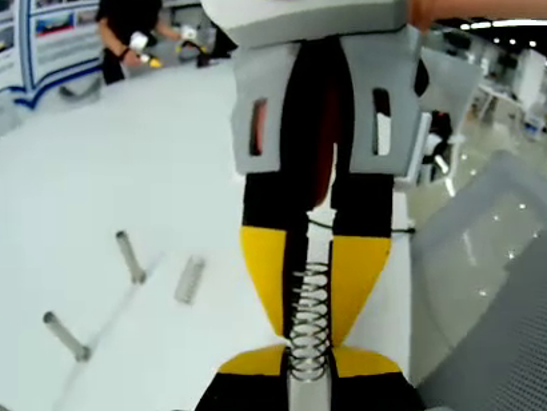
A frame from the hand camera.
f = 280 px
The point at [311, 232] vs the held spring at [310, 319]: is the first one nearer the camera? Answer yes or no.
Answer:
No.
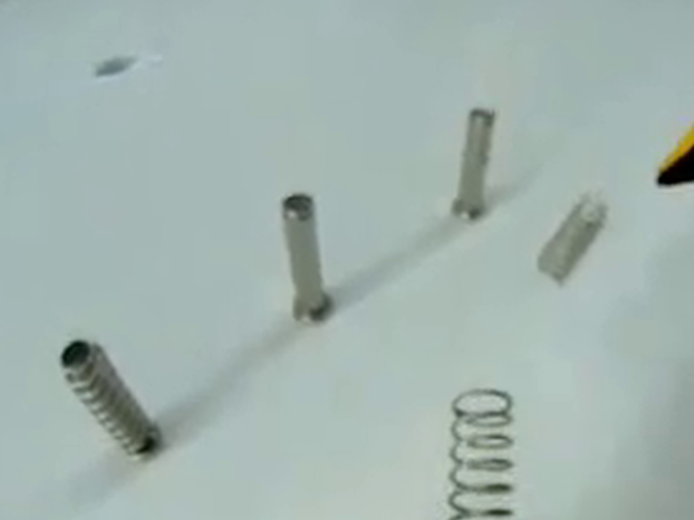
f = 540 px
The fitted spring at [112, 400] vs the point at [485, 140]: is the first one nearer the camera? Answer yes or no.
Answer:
Yes.
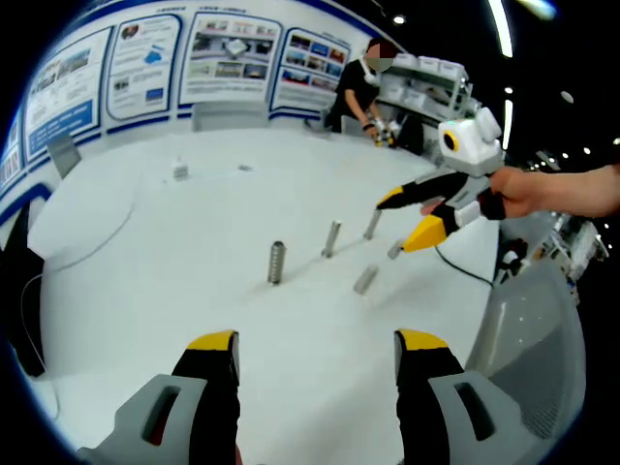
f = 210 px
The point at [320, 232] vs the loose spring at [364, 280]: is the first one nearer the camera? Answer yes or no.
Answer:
No.
